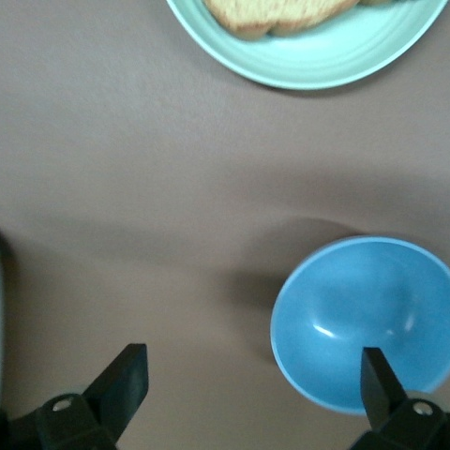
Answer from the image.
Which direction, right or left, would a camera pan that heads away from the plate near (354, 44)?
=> left
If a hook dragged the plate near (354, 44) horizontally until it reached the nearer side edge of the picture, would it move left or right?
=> right
